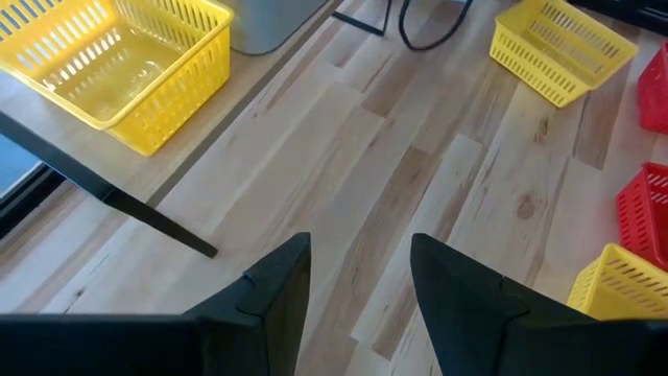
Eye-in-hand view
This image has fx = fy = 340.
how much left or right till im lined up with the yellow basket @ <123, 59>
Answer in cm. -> 18.2 left
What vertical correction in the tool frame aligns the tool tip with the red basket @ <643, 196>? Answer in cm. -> 6.8 down
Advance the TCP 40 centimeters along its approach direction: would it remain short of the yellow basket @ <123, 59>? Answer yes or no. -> No.
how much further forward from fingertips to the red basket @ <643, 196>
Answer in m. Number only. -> 0.226
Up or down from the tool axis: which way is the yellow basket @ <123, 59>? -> up
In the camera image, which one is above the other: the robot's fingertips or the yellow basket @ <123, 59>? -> The yellow basket @ <123, 59>.
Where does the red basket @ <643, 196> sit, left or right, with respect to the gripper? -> right
